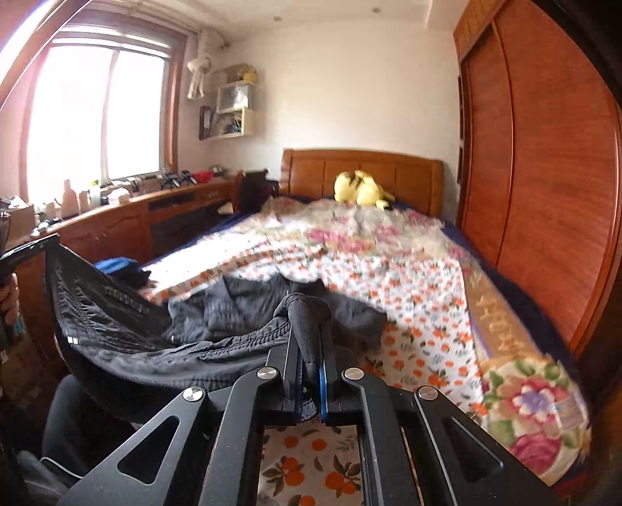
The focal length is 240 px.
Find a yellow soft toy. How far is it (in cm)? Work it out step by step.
Position in the image: (357, 187)
Edge pixels: (334, 184), (386, 191)
Size in pixels = √((386 - 334)² + (191 - 184)²) = 52 px
True size ≈ 41.4 cm
Distance from the camera = focal length × true size / size in pixels = 240 × 41.4 / 52 = 191.1 cm
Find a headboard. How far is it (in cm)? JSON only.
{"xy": [310, 173], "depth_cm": 207.5}
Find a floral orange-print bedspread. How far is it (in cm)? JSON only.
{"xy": [409, 271], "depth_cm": 83.1}
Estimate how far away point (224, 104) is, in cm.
193.4
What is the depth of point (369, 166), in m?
1.914
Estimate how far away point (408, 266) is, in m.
0.870
